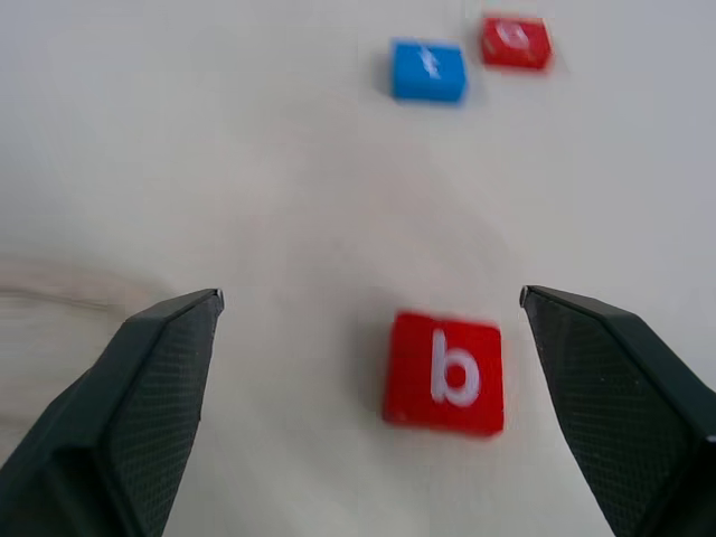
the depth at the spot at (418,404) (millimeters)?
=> About 116 millimetres.
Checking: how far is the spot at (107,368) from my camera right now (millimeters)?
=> About 64 millimetres.
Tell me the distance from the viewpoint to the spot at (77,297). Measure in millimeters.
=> About 133 millimetres.
